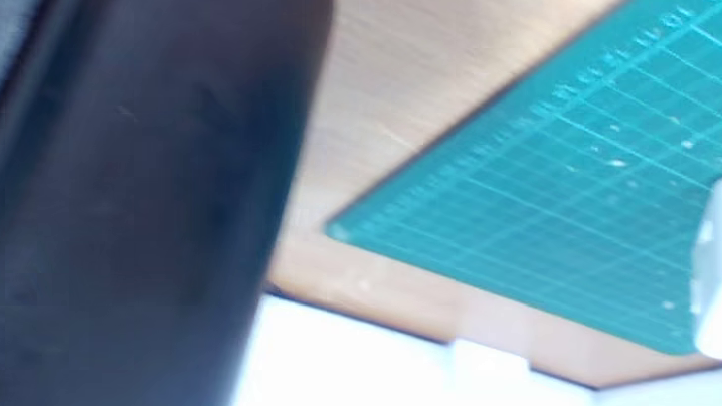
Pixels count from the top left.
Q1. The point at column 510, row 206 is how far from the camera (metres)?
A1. 0.405 m

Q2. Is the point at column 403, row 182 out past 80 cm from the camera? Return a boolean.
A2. false

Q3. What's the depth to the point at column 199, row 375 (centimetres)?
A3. 16.3 cm

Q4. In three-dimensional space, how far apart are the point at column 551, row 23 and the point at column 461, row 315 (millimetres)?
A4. 334 mm

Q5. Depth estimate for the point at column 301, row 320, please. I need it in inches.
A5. 23.0 in

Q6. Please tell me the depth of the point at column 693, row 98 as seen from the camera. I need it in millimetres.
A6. 300 mm

